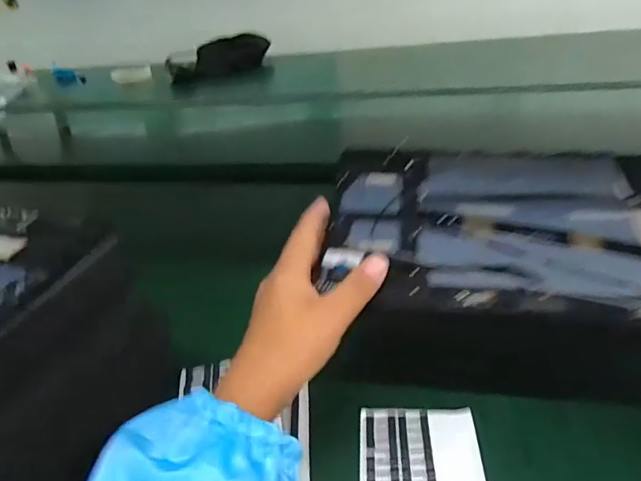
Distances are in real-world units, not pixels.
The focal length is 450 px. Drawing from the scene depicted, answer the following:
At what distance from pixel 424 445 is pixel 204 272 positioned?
0.26 meters

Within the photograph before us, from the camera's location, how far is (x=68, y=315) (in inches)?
9.37

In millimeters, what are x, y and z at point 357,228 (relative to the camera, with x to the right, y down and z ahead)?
(25, -8, 303)

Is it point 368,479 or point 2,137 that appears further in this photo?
point 2,137

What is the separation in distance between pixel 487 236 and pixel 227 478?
19.9 centimetres

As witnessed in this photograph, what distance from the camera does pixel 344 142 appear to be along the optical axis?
155.8 cm

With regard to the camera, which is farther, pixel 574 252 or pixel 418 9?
pixel 418 9

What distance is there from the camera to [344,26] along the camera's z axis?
5.481 ft

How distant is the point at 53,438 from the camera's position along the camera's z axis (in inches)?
9.02

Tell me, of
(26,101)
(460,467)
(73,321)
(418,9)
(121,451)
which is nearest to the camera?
(121,451)

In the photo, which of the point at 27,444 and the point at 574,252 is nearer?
the point at 27,444

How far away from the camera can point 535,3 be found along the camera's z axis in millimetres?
1441

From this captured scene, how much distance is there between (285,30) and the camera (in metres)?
1.64

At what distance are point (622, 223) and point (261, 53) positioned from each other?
3.566 ft

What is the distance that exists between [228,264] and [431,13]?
148.7 centimetres

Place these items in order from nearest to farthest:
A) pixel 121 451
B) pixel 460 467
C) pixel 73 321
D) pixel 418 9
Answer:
pixel 121 451 < pixel 73 321 < pixel 460 467 < pixel 418 9

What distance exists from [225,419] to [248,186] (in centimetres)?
51.0

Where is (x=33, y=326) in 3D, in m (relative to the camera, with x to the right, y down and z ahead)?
(-0.138, 0.041, 0.219)

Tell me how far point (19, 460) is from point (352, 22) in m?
1.73

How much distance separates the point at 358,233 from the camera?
0.977 feet

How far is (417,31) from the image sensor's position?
5.430 ft

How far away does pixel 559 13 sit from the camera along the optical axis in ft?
4.63

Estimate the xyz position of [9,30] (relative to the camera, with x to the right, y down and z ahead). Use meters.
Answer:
(-0.913, -0.615, 1.333)
